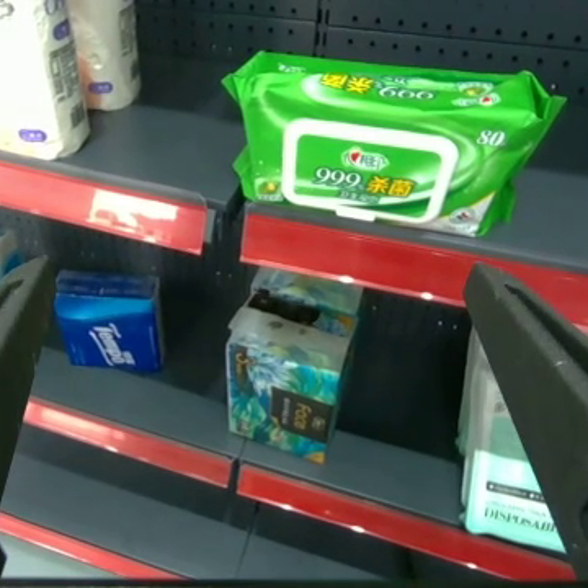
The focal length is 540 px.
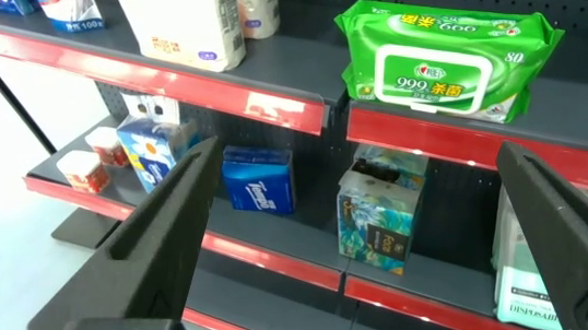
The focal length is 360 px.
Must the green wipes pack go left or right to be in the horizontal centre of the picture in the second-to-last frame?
left
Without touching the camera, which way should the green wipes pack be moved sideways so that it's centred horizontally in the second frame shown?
left
